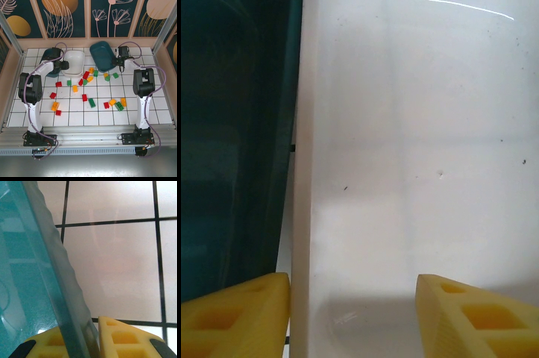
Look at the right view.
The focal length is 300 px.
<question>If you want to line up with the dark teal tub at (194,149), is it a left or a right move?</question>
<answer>left</answer>
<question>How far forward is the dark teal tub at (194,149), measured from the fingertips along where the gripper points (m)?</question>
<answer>0.071 m</answer>
